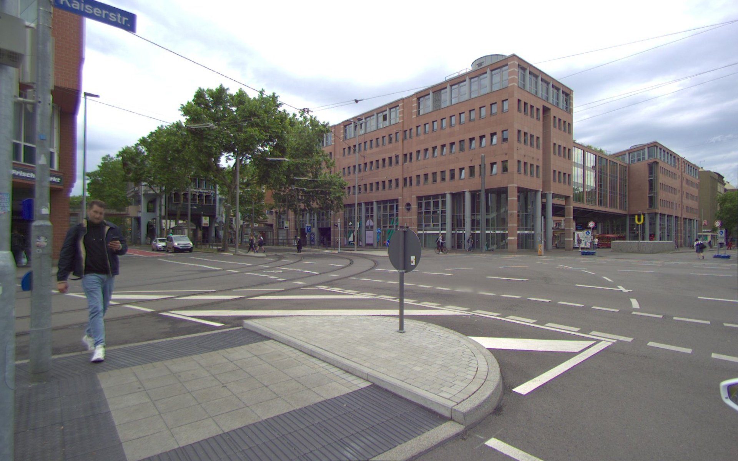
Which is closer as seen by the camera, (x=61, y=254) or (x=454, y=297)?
(x=61, y=254)

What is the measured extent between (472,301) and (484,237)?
37679mm

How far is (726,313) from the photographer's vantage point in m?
7.31

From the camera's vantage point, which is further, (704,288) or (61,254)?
(704,288)

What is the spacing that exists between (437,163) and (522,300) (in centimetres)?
4059

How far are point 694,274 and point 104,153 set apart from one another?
94955 mm

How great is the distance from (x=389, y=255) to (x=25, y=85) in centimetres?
436

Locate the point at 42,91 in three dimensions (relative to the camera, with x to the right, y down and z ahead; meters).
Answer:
(-3.31, -1.37, 3.81)

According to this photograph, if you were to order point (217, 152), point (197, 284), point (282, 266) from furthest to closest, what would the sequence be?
point (217, 152) > point (282, 266) > point (197, 284)

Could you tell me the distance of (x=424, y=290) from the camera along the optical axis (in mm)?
9668

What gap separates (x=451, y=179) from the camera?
4571 cm

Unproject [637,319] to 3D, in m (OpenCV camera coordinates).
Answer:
(4.73, 1.47, 6.72)

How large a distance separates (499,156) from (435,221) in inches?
449

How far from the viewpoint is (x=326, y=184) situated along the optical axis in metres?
50.4

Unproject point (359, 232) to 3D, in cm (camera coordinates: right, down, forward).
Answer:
(-194, -7, 6072)

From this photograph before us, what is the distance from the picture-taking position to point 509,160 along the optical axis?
3995 cm

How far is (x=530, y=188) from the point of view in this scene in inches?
1743

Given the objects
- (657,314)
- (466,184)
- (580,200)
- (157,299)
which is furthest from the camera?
(580,200)

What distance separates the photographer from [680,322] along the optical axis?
257 inches

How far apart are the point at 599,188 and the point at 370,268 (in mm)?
70859

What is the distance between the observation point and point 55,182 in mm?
17668

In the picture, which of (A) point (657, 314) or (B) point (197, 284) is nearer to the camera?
(A) point (657, 314)

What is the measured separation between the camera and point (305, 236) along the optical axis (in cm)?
7159
